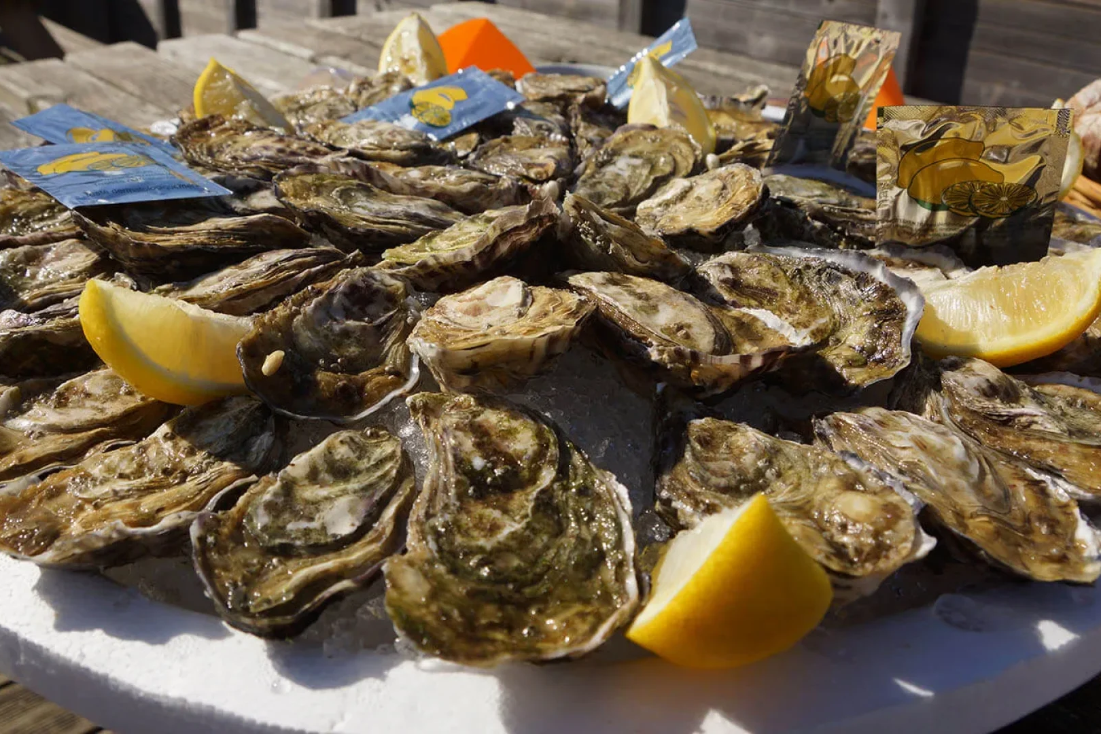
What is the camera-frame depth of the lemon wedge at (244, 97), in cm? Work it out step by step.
Opposite edges: (193, 109), (290, 124)
Actual size across the line of sight ≈ 5.9 cm
Size in the image = √((290 - 193)² + (124 - 109)²) = 98 px
Focal length ≈ 930 px
Depth = focal length × actual size / size in the image = 930 × 5.9 / 98 = 56.0 cm
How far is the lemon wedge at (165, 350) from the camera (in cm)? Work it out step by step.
Opposite edges: (82, 328), (241, 369)
Actual size across the line of sight ≈ 5.3 cm
Size in the image = √((241 - 82)² + (369 - 328)²) = 164 px
Depth = focal length × actual size / size in the image = 930 × 5.3 / 164 = 30.1 cm
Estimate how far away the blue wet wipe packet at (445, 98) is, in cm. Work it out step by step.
Opposite edges: (343, 121), (523, 97)
Actual size across the line of sight ≈ 10.8 cm
Size in the image = √((523 - 343)² + (121 - 97)²) = 182 px
Depth = focal length × actual size / size in the image = 930 × 10.8 / 182 = 55.2 cm
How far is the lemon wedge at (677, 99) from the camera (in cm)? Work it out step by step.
Opposite edges: (628, 104), (716, 140)
Actual size across the line of sight ≈ 5.4 cm
Size in the image = √((716 - 628)² + (140 - 104)²) = 95 px
Depth = focal length × actual size / size in the image = 930 × 5.4 / 95 = 52.9 cm
